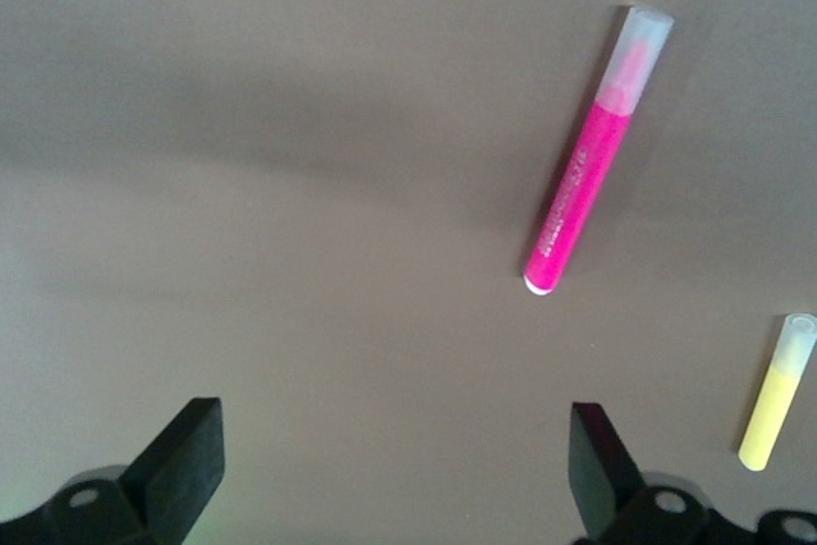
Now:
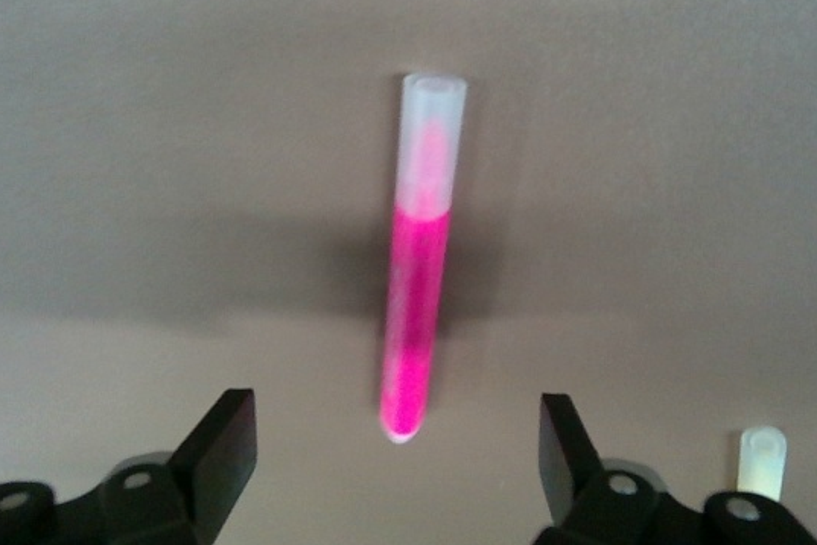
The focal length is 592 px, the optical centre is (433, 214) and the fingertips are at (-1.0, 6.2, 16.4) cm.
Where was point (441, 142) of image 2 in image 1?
[645, 58]
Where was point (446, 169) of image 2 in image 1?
[641, 80]
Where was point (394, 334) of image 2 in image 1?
[564, 206]
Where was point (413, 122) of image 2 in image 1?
[631, 40]
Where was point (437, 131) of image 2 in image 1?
[645, 50]
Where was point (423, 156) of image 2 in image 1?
[630, 67]
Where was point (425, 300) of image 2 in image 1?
[593, 182]
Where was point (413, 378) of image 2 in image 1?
[561, 245]
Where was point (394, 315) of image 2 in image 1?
[569, 190]
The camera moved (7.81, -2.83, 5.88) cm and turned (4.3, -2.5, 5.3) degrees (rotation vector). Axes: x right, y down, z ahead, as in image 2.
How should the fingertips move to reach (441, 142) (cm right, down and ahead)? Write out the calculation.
Same point in image 1: (645, 58)
Lens distortion: small
Without the rotation = (645, 58) rotated by (-4.3, 2.5, -5.3) degrees = (657, 83)
Shift in x = 657 - 441 = 216 px
Pixels from centre = 657 - 433 = 224 px
Depth = (focal length * move right - pixels from centre * move ahead) / shift = (592 * 7.81 - 224 * 5.88) / 216 = (4623.52 - 1317.12) / 216 = 3306.4 / 216 = 15.3 cm
Right of the camera = (x - centre x) * depth / focal length = (441 - 433) * 15.3 / 592 = 0.2 cm
Down from the camera = (y - centre y) * depth / focal length = (142 - 214) * 15.3 / 592 = -1.9 cm
Offset = (right, down, depth) - fingertips = (0.2, -1.9, 15.3) - (-1.0, 6.2, 16.4) = (1.2, -8.1, -1.1) cm
Is that point where the fingertips would close? no
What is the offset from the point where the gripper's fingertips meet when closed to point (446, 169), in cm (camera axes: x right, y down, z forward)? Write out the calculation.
Same point in image 1: (641, 80)
Lens distortion: small
Without the rotation = (641, 80) rotated by (-4.3, 2.5, -5.3) degrees = (656, 104)
Shift in x = 656 - 446 = 210 px
Pixels from centre = 656 - 433 = 223 px
Depth = (focal length * move right - pixels from centre * move ahead) / shift = (592 * 7.81 - 223 * 5.88) / 210 = (4623.52 - 1311.24) / 210 = 3312.28 / 210 = 15.8 cm
Right of the camera = (x - centre x) * depth / focal length = (446 - 433) * 15.8 / 592 = 0.3 cm
Down from the camera = (y - centre y) * depth / focal length = (169 - 214) * 15.8 / 592 = -1.2 cm
Offset = (right, down, depth) - fingertips = (0.3, -1.2, 15.8) - (-1.0, 6.2, 16.4) = (1.3, -7.4, -0.6) cm
Is that point where the fingertips would close? no
